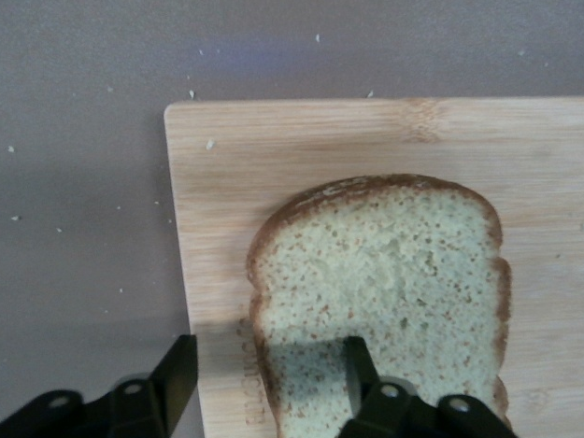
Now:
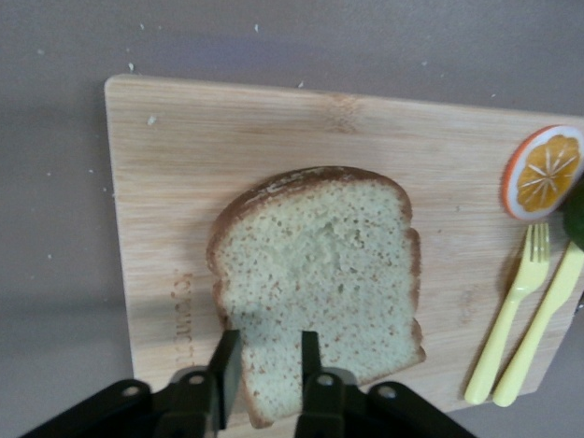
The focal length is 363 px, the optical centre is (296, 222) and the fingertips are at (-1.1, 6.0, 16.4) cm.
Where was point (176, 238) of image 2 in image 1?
[239, 270]
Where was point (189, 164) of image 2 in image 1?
[250, 189]
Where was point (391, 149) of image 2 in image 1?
[486, 158]
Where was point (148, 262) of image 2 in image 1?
[212, 297]
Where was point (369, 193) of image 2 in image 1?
[448, 207]
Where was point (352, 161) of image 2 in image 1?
[436, 174]
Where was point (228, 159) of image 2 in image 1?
[292, 181]
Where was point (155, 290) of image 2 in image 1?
[220, 327]
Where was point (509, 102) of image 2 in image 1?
out of view
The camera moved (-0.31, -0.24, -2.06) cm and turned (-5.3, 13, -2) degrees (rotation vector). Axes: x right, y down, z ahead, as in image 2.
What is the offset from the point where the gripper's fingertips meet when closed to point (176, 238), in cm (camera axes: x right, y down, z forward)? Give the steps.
Same point in image 1: (239, 270)
Lens distortion: small
Corrected for the turn = (239, 270) rotated by (5.3, -13, 2) degrees = (150, 234)
Shift in x = 150 - 176 = -26 px
Pixels from centre = 150 - 296 = -146 px
Depth = (focal length * move right - pixels from centre * move ahead) / shift = (363 * (-0.31) - (-146) * (-2.06)) / (-26) = (-112.53 - 300.76) / (-26) = -413.29 / (-26) = 15.9 cm
Right of the camera = (x - centre x) * depth / focal length = (176 - 296) * 15.9 / 363 = -5.3 cm
Down from the camera = (y - centre y) * depth / focal length = (238 - 222) * 15.9 / 363 = 0.7 cm
Offset = (right, down, depth) - fingertips = (-5.3, 0.7, 15.9) - (-1.1, 6.0, 16.4) = (-4.2, -5.3, -0.5) cm
Would the fingertips close on that exact spot? no
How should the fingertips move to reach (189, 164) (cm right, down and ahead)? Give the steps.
Same point in image 1: (250, 189)
Lens distortion: small
Corrected for the turn = (250, 189) rotated by (5.3, -13, 2) degrees = (163, 148)
Shift in x = 163 - 189 = -26 px
Pixels from centre = 163 - 296 = -133 px
Depth = (focal length * move right - pixels from centre * move ahead) / shift = (363 * (-0.31) - (-133) * (-2.06)) / (-26) = (-112.53 - 273.98) / (-26) = -386.51 / (-26) = 14.9 cm
Right of the camera = (x - centre x) * depth / focal length = (189 - 296) * 14.9 / 363 = -4.4 cm
Down from the camera = (y - centre y) * depth / focal length = (164 - 222) * 14.9 / 363 = -2.4 cm
Offset = (right, down, depth) - fingertips = (-4.4, -2.4, 14.9) - (-1.1, 6.0, 16.4) = (-3.3, -8.4, -1.5) cm
Would the fingertips close on that exact spot? no
